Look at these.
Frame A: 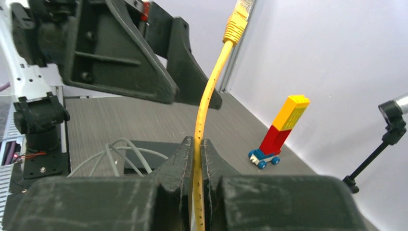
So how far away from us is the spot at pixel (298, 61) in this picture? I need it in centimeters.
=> 75.5 cm or so.
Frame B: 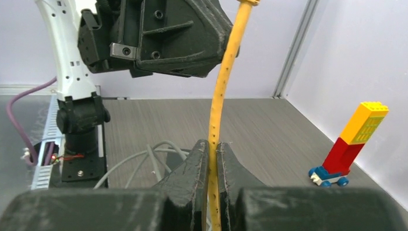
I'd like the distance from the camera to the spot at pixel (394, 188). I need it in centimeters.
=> It's 67.1 cm away.
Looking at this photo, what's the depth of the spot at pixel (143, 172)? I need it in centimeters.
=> I'd say 57.2 cm.
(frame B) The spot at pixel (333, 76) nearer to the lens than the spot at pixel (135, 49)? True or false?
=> False.
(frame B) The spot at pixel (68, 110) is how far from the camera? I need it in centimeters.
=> Depth: 48.6 cm.
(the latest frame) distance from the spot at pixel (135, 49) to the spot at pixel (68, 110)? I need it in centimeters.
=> About 35.9 cm, straight-line.
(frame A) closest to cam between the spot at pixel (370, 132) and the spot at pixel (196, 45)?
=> The spot at pixel (370, 132), by the look of it.
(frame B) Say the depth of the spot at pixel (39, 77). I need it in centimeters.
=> I'd say 76.2 cm.
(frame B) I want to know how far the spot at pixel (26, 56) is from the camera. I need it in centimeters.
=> Around 71.8 cm.
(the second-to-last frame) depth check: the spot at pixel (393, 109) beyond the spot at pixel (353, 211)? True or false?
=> True.
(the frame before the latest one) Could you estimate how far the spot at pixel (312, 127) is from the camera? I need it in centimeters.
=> 73.2 cm.
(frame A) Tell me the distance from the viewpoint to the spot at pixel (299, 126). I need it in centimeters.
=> Somewhere near 77.5 cm.
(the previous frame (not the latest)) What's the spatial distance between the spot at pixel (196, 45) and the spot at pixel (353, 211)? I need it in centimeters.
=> Just about 91.8 cm.
